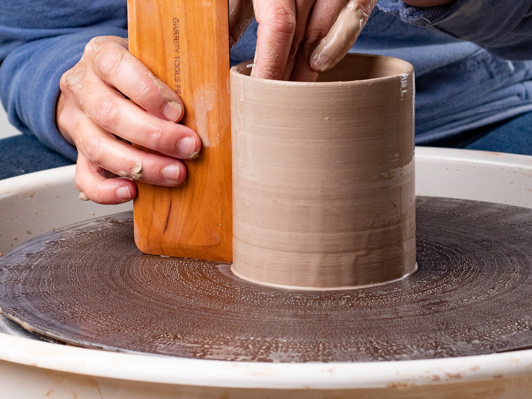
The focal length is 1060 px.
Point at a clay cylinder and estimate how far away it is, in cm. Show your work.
Location: (324, 176)
Edge pixels: (310, 286), (347, 55)
Size in the image = √((347 - 310)² + (286 - 55)²) = 234 px
Actual size ≈ 11.3 cm
Distance = focal length × actual size / size in the image = 1060 × 11.3 / 234 = 51.2 cm
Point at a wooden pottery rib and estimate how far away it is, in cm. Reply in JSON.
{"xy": [184, 56], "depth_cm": 55.6}
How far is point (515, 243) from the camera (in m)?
0.563
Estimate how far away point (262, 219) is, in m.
0.520
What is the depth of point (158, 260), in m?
0.565
